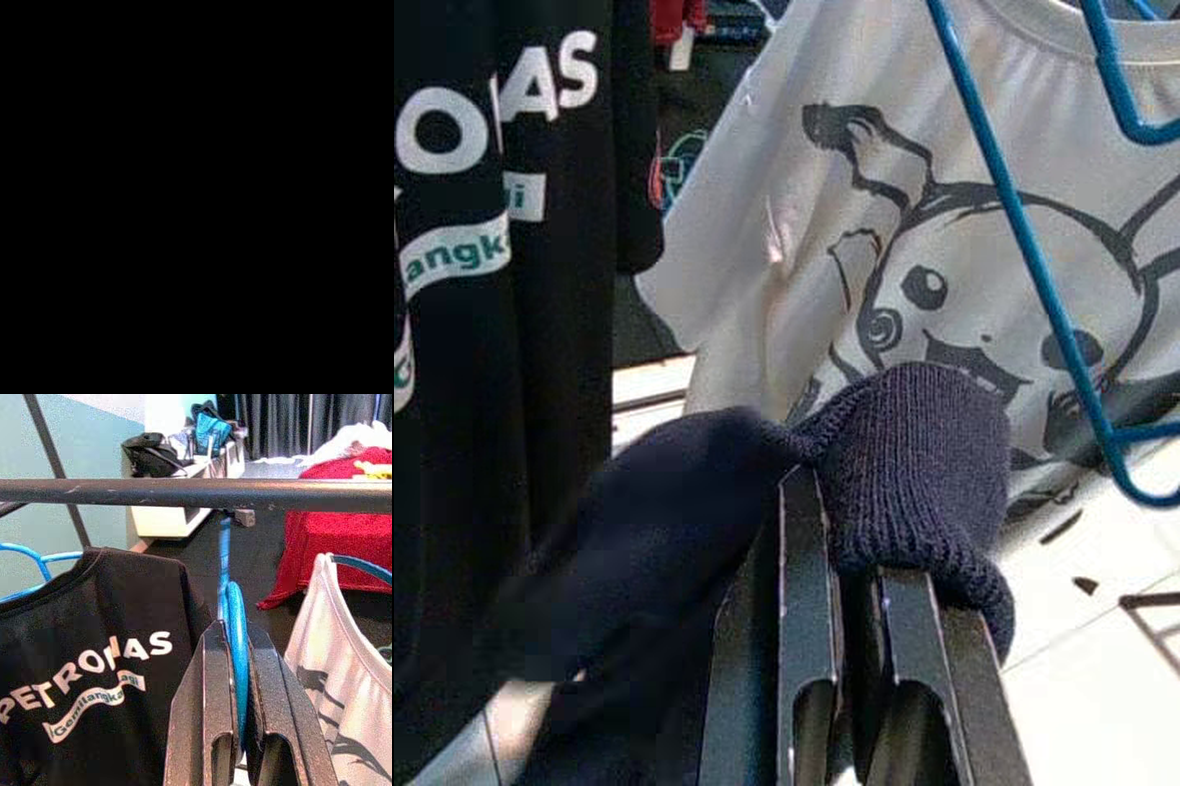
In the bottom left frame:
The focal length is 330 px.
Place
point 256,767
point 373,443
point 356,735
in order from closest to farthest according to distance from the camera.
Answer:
point 256,767
point 356,735
point 373,443

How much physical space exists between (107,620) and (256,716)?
29.3 cm

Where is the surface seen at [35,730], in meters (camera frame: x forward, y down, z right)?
(0.377, 0.160, -0.182)

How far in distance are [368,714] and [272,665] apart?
0.23 m

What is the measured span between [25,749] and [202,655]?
39.6cm

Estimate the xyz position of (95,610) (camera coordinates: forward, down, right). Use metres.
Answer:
(0.334, 0.020, -0.102)

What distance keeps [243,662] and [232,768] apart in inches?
0.90

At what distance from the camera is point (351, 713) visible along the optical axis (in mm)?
268

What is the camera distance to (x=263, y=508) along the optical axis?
15.9 cm

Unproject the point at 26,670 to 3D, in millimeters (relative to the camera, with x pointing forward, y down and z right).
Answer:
(338, 82, -173)

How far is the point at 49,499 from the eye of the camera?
0.647 ft

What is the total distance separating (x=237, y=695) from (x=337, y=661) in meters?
0.24

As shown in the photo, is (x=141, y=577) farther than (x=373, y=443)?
No

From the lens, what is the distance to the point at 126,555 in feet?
1.08

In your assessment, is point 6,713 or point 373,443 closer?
point 6,713

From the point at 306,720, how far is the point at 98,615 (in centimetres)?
29.5

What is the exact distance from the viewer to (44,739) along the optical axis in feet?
1.26

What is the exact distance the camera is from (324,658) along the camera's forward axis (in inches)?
11.70

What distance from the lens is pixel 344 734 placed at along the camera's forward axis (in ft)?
0.90

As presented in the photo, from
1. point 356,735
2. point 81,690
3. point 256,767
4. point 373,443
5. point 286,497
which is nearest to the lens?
point 256,767

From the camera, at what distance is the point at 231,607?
0.09 m

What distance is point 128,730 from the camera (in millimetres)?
416
